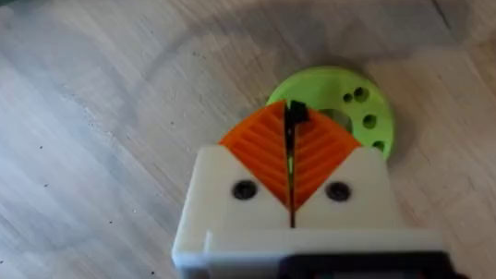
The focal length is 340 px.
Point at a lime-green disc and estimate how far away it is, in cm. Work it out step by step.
Location: (340, 108)
Endpoints: (287, 77), (395, 127)
Size in the image = sqrt((395 - 287)**2 + (127 - 77)**2) = 119 px
True size ~ 8.1 cm
Depth = focal length * true size / size in the image = 340 * 8.1 / 119 = 23.1 cm
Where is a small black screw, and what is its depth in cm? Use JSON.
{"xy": [295, 113], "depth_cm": 18.3}
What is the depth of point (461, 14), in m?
0.237
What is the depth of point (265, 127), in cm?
17.8
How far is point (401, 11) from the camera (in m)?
0.234
